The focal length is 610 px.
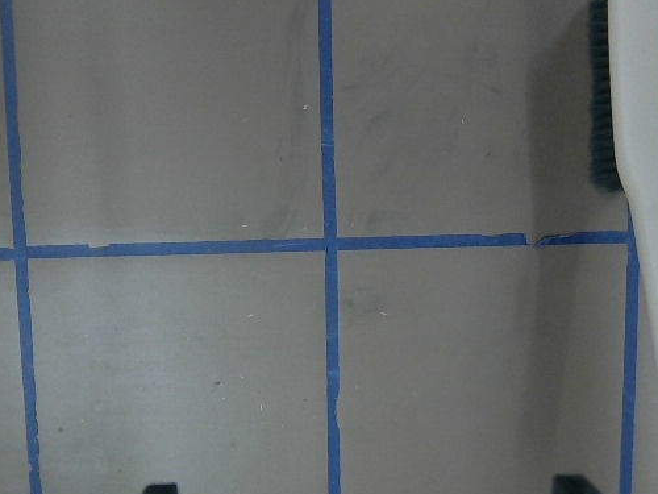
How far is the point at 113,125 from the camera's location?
469 mm

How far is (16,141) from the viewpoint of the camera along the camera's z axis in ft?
1.537

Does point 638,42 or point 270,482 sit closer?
point 638,42

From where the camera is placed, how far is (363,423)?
48.8 centimetres

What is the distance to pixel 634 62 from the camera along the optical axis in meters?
0.424

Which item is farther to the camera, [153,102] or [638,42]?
[153,102]

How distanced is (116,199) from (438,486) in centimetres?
34.5

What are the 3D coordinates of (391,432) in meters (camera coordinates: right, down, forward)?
(0.050, 0.150, 0.489)

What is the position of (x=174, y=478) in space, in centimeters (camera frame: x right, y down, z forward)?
(-12.6, 18.9, 48.8)

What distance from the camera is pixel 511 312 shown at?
48.5cm

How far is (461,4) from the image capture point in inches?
18.44

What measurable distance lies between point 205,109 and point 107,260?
0.460 ft

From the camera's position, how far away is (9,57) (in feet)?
1.524

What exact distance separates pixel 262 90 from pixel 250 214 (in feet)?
0.310

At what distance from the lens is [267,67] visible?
0.469 metres

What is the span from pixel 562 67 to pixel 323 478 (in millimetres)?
372

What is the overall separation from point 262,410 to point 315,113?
237 mm

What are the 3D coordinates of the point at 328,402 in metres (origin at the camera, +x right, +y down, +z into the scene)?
(-0.001, 0.125, 0.486)

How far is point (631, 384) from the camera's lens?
1.607 ft

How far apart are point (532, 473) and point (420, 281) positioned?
0.183 meters
